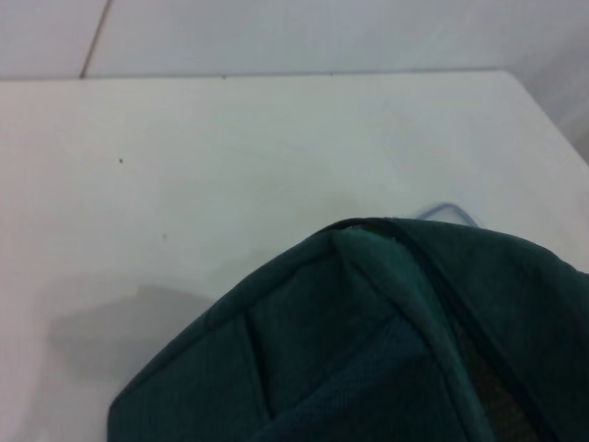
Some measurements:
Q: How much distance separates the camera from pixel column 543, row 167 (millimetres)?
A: 712mm
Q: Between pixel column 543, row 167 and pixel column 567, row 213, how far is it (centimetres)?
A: 6.7cm
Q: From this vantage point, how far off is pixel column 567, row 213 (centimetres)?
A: 67.5cm
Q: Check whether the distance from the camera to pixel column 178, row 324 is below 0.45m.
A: yes
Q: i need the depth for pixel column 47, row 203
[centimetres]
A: 33.6cm
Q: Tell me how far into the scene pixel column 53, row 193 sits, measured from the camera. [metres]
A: 0.342m
